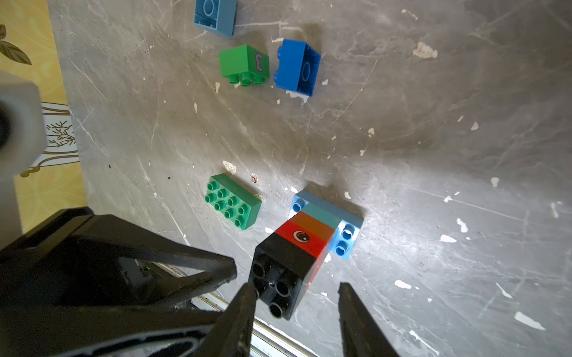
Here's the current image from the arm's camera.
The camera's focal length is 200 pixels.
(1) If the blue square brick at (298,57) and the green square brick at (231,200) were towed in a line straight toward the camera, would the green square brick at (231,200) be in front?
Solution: no
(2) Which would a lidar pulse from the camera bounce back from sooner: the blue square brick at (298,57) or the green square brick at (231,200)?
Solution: the blue square brick
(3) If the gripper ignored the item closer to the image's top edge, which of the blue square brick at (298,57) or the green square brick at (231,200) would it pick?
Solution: the green square brick
